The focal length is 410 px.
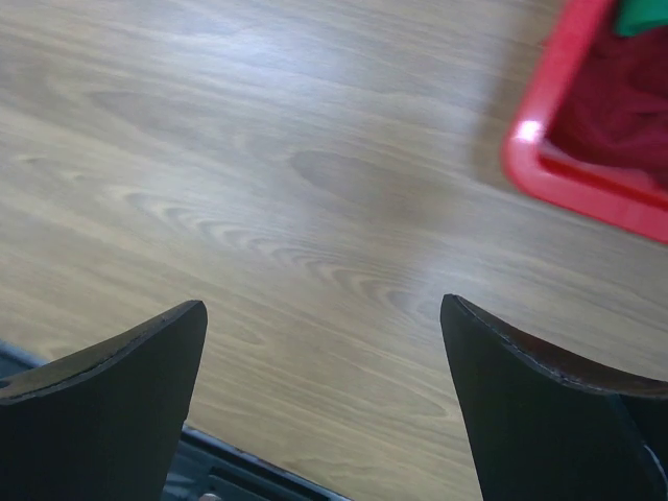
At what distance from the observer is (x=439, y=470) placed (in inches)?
12.67

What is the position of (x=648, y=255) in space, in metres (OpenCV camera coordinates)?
(0.191, 0.001, 0.250)

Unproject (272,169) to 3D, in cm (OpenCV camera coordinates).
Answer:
(-4.4, -5.8, 28.5)

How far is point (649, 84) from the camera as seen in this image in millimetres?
213

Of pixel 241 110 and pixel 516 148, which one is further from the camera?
pixel 241 110

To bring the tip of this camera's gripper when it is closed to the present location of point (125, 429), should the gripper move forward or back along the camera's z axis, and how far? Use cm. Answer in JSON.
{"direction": "back", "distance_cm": 5.5}

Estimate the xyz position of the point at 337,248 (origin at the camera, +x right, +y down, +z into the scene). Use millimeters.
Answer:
(1, -3, 291)

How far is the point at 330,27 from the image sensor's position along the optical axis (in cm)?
25.3

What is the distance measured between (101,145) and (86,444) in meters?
0.288

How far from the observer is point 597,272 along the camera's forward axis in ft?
0.850

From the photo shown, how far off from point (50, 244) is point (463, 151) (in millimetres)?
336

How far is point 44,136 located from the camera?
0.318m

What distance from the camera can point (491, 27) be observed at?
0.235 m

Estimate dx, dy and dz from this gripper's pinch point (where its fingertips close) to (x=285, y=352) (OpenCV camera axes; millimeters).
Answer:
(-34, 58, 173)

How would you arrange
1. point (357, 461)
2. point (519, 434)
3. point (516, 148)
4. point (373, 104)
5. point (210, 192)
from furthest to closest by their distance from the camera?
point (357, 461) > point (210, 192) > point (373, 104) > point (516, 148) > point (519, 434)

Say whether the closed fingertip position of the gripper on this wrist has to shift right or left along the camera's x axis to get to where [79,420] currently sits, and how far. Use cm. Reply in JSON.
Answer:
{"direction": "left", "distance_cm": 4.4}

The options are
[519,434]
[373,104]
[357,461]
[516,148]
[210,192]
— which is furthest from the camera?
[357,461]

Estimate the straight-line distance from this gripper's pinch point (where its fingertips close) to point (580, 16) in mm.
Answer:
150

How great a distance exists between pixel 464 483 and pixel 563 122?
0.271 m

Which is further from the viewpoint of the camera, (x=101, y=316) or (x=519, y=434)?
(x=101, y=316)

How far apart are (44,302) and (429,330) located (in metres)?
0.333

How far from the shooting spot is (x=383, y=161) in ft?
0.880

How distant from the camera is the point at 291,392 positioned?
33.1 cm

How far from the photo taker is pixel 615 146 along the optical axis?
0.737ft

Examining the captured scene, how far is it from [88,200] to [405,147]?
0.250 metres

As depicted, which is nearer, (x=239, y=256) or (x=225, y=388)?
(x=239, y=256)

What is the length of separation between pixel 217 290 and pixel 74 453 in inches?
9.77
